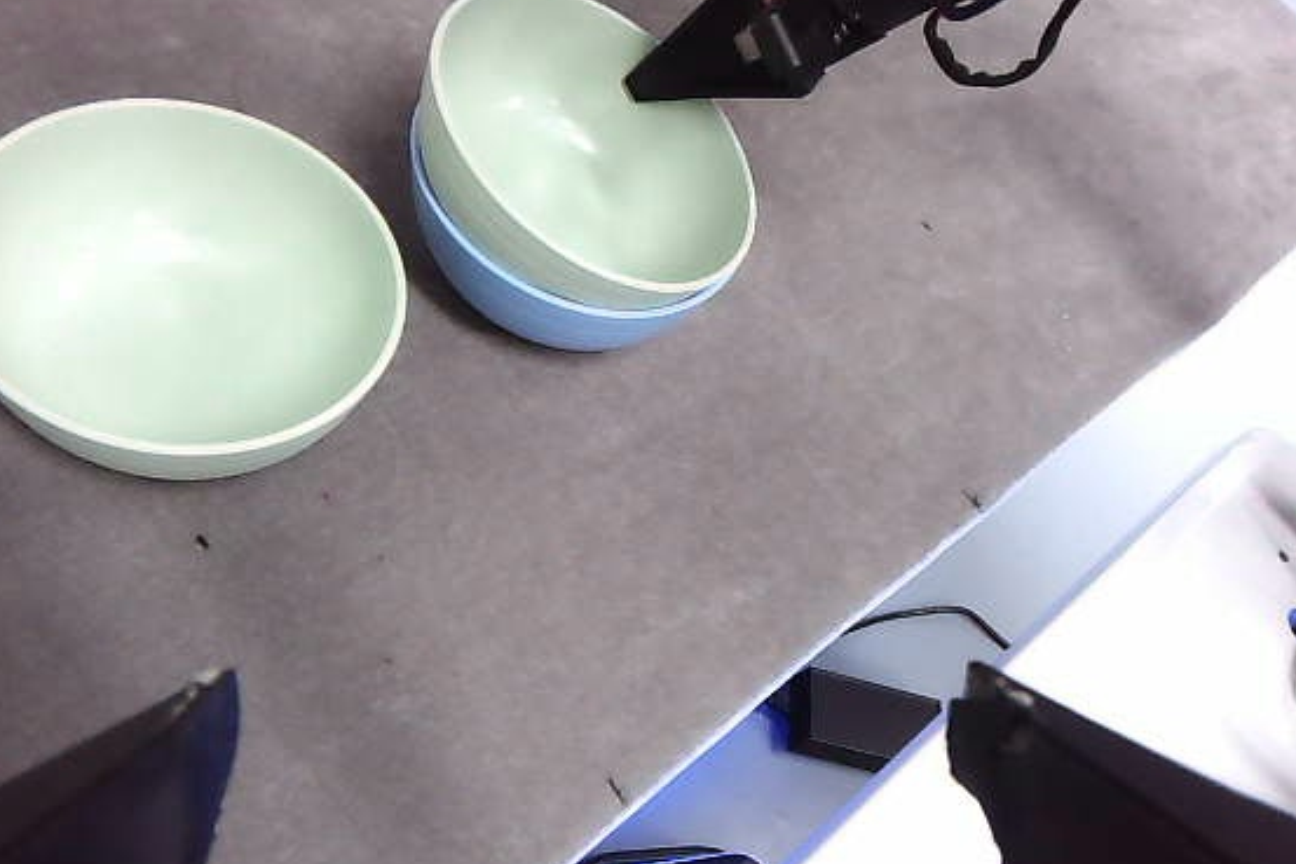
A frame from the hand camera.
Input: how wide is the green bowl, more than 20 cm?
A) Yes B) No
Output: B
Input: How far is the green bowl from me, looking through this camera?
A) 38.2 cm B) 66.6 cm C) 21.9 cm D) 12.5 cm
Output: A
